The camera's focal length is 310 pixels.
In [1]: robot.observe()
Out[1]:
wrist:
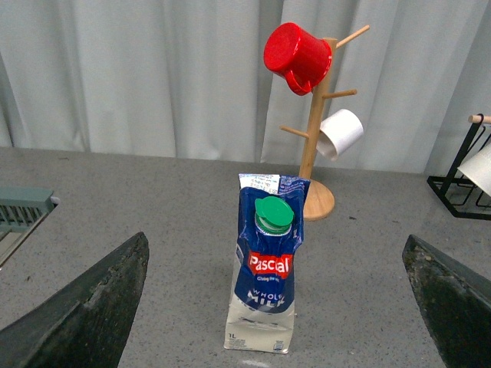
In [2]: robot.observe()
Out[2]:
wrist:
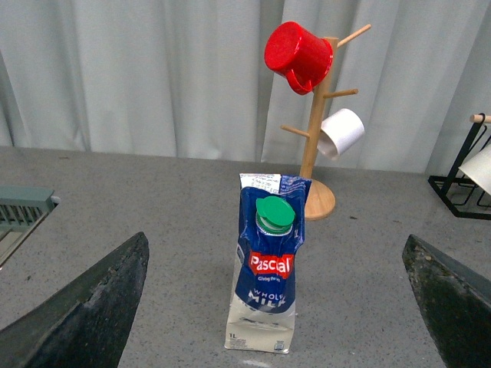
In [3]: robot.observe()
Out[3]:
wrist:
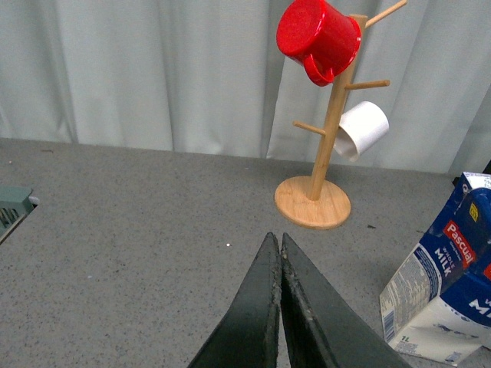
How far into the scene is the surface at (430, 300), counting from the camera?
Around 282 millimetres.
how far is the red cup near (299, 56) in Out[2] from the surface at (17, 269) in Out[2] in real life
The distance is about 481 millimetres.
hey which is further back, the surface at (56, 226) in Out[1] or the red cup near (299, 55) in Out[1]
The surface at (56, 226) in Out[1] lies farther out.
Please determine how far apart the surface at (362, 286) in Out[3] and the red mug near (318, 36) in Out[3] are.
Roughly 311 millimetres in a straight line.
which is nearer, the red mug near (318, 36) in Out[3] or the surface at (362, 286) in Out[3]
The red mug near (318, 36) in Out[3] is the nearer one.
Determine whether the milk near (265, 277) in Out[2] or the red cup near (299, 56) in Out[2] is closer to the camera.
The milk is closer to the camera.
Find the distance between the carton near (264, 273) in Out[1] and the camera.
Estimated at 251 millimetres.
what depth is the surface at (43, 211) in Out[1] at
Its depth is about 557 millimetres.
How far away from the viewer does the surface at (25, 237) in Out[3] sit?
That's 432 millimetres.
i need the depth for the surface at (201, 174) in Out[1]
The camera is 660 millimetres from the surface at (201, 174) in Out[1].
